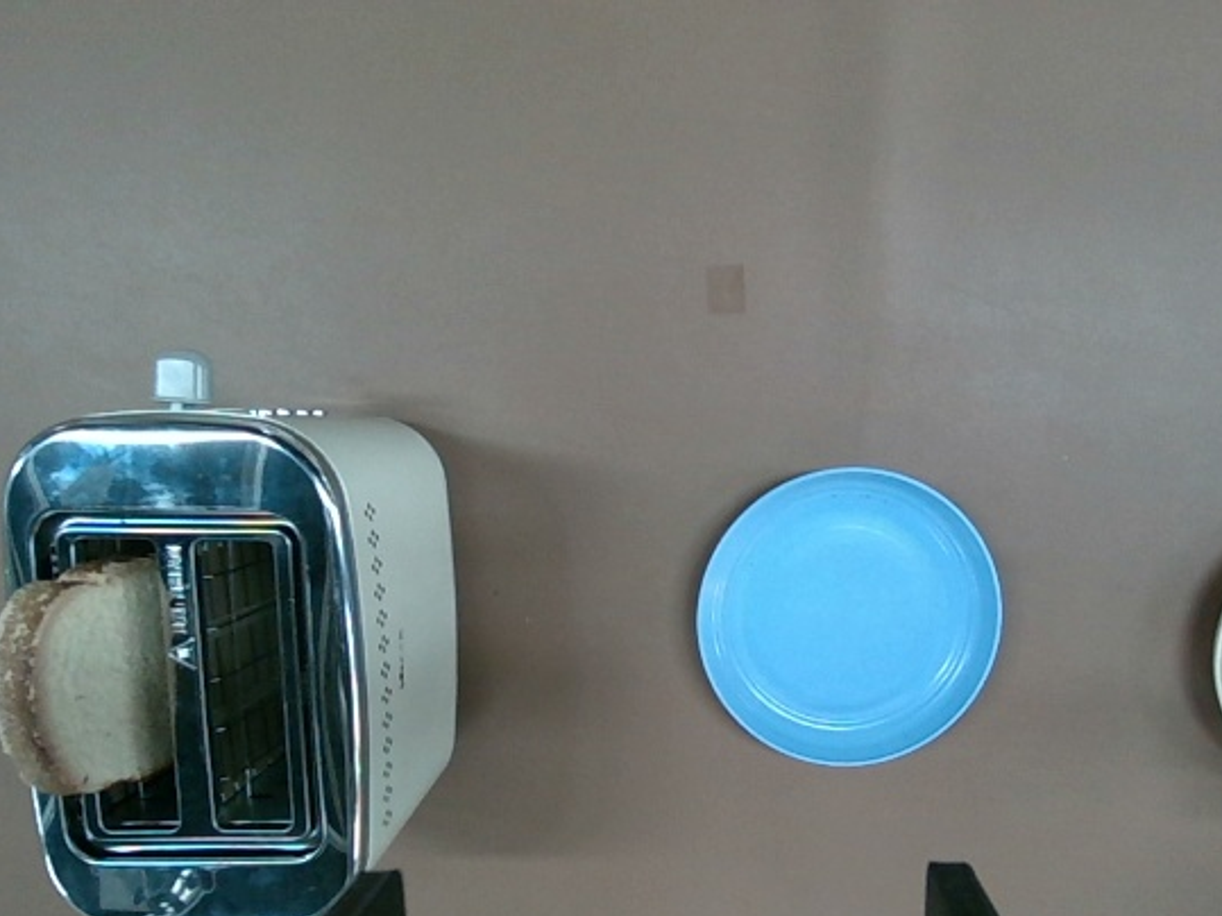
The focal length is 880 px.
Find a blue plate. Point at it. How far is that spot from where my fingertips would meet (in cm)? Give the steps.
Where the fingertips would meet: pixel (673, 886), depth ≈ 16.4 cm
Blue plate: pixel (849, 617), depth ≈ 58.6 cm
Forward = object depth − fingertip depth = 58.6 − 16.4 = 42.2 cm
Right of the fingertips ≈ 9.1 cm
Down from the fingertips ≈ -2.0 cm
Straight-line distance = √(forward² + right² + down²) = √(42.2² + 9.1² + (-2.0)²) = 43.2 cm
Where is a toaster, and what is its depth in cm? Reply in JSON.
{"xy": [295, 527], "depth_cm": 38.9}
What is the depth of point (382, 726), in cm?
43.5
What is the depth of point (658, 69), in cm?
53.4
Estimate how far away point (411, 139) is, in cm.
53.5
